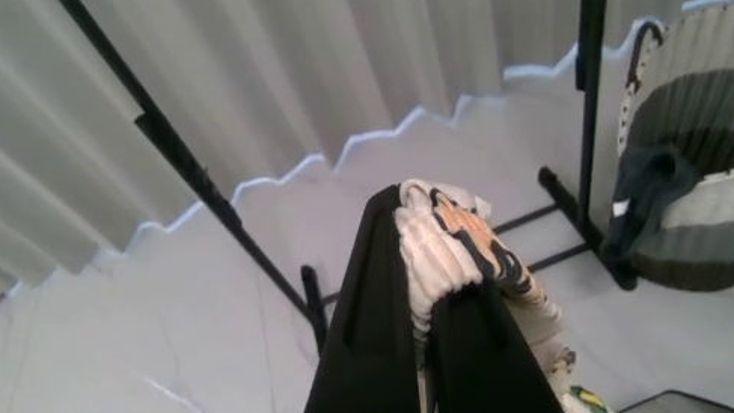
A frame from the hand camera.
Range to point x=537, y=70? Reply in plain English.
Looking through the camera, point x=537, y=70 is about 1.631 m away.
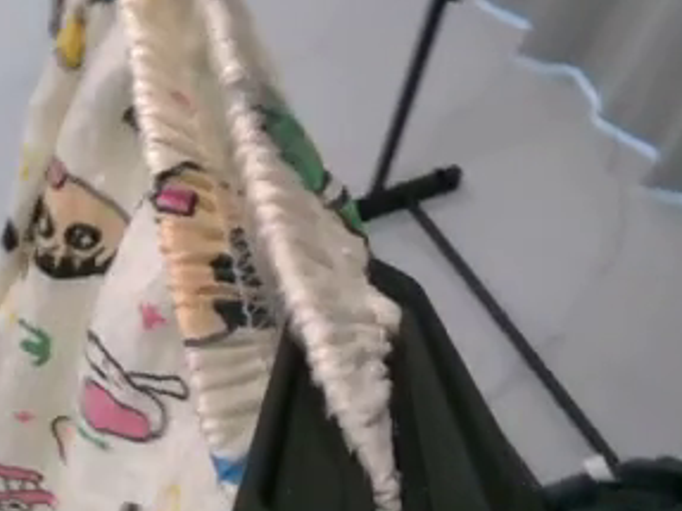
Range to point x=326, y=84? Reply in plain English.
Looking through the camera, point x=326, y=84 is about 1.593 m away.
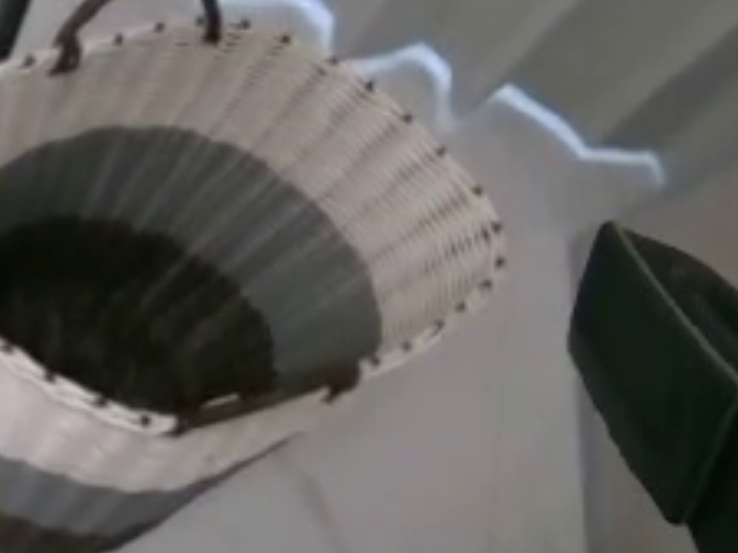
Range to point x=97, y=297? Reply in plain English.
Looking through the camera, point x=97, y=297 is about 1.084 m away.
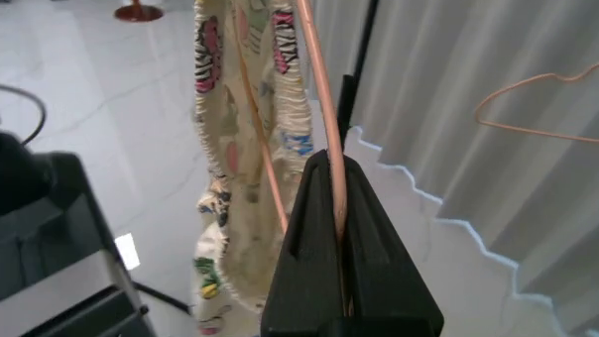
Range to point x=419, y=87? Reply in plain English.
Looking through the camera, point x=419, y=87 is about 1.389 m away.
